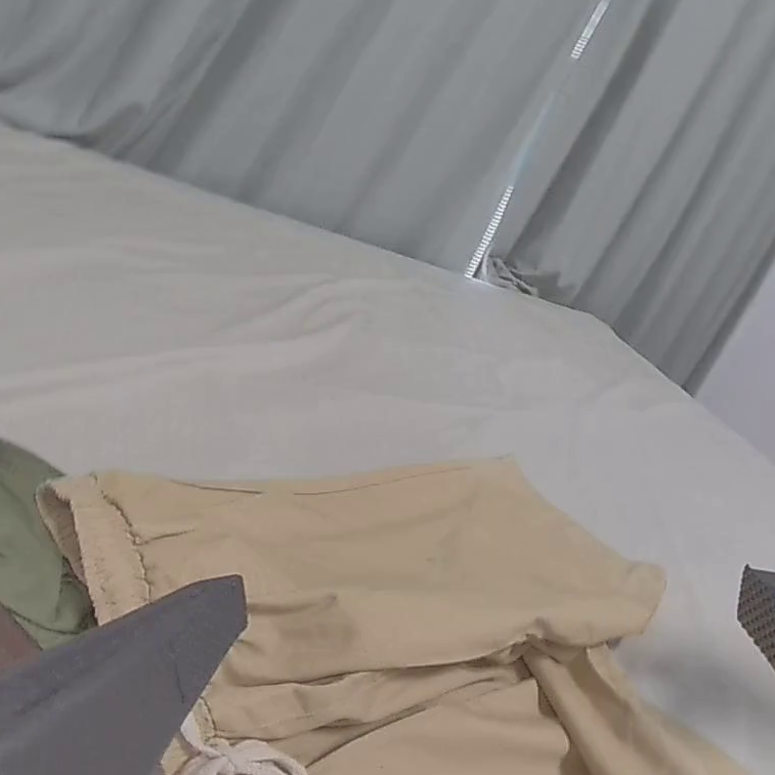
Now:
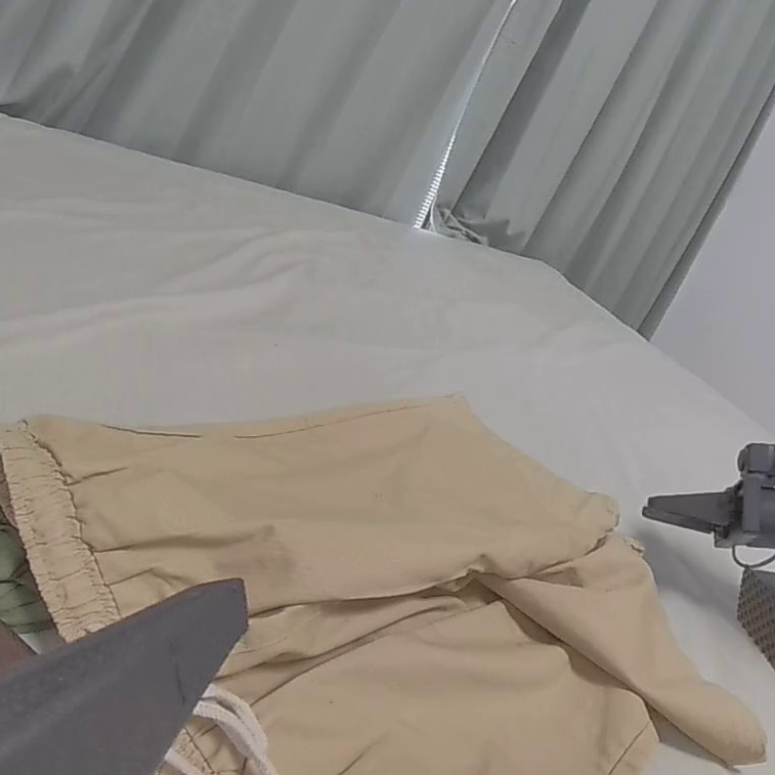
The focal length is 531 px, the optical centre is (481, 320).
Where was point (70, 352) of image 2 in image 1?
[135, 397]
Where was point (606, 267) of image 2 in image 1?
[653, 322]
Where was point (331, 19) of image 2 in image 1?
[395, 70]
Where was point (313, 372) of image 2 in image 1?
[370, 427]
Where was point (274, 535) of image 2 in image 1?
[337, 603]
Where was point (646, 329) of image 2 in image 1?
[691, 386]
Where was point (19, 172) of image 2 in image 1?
[88, 206]
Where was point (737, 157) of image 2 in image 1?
out of view
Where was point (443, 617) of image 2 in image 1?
[494, 689]
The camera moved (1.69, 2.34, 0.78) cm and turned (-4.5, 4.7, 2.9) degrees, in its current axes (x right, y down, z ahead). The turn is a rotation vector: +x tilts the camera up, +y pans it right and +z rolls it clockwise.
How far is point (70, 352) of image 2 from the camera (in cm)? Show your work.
Match in image 1: (135, 397)
Lens distortion: too large to triangulate
Depth: about 36.4 cm
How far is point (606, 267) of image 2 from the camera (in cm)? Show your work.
Match in image 1: (653, 322)
Lens distortion: small
With the camera's turn undone = (653, 322) rotated by (4.5, -4.7, -2.9) degrees = (605, 273)
Shift in y = 273 - 267 = 6 px, too small to triangulate
Depth: about 199.5 cm
